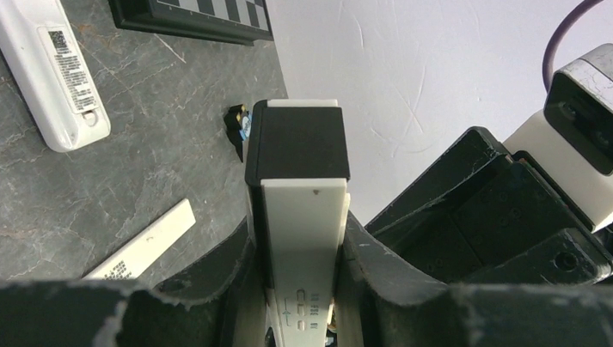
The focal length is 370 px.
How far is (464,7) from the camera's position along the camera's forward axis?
2.200 feet

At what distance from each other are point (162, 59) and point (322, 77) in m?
0.440

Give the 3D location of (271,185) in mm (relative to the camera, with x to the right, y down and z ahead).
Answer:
(-8, 3, 84)

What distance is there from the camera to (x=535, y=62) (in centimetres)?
67.5

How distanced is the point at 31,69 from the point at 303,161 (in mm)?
222

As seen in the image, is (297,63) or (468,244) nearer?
(468,244)

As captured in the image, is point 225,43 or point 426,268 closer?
point 426,268

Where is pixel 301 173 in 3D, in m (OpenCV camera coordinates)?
(-0.001, 0.000, 0.086)

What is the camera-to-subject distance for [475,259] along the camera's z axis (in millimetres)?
196

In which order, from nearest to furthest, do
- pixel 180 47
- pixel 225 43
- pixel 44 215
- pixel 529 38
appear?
pixel 44 215 → pixel 180 47 → pixel 225 43 → pixel 529 38

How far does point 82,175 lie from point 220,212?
191mm

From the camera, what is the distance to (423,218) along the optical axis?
0.196 metres

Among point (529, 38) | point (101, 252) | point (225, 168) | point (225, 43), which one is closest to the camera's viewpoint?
point (101, 252)

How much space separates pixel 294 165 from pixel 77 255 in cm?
23.6

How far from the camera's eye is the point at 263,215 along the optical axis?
0.300 ft

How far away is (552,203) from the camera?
169 mm

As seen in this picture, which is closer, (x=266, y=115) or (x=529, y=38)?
(x=266, y=115)

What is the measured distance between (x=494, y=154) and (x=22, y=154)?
27.2 centimetres

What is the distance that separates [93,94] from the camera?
256 millimetres

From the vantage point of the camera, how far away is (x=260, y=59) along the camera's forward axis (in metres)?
0.641

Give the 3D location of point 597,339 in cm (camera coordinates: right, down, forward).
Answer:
(2.5, 1.4, 3.2)

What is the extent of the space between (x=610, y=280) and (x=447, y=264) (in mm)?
120

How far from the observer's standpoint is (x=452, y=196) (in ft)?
0.633
